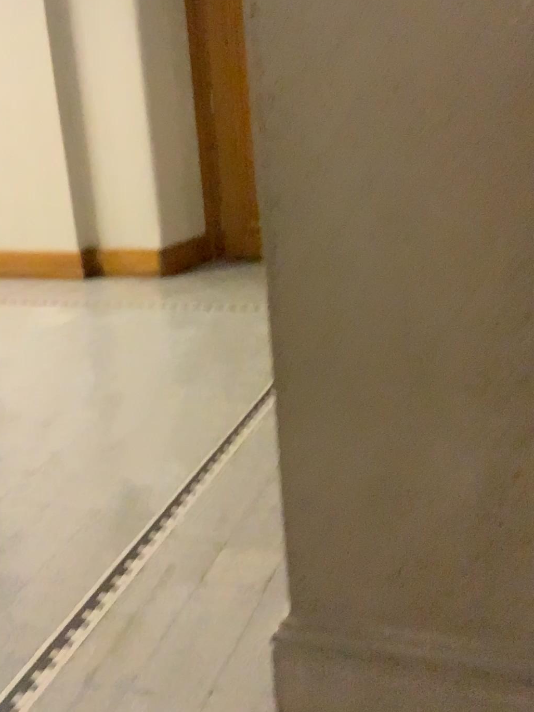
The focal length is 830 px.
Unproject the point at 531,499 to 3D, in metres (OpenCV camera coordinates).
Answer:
(0.49, 0.27, 1.56)

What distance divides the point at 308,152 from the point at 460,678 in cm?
108

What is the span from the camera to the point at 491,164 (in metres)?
1.39

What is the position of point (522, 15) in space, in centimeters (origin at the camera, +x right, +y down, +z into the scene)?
(41, -55, 129)

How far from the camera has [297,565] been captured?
1.78 meters

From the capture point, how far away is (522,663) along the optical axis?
167cm

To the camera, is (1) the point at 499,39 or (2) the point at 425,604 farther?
(2) the point at 425,604

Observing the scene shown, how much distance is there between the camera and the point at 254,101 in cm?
148

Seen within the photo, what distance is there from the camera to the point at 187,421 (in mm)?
3671

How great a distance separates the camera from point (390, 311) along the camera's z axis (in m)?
1.53

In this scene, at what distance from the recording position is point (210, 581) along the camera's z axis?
2512mm

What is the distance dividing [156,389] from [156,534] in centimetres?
137

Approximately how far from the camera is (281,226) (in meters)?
1.55

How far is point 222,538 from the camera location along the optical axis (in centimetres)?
273

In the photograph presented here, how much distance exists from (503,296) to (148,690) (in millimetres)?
1317

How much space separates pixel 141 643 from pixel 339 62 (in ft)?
5.23

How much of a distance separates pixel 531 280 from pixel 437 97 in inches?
14.0

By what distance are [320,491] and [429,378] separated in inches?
13.3

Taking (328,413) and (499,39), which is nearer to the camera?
(499,39)

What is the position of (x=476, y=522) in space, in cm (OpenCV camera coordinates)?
(40, 32, 161)
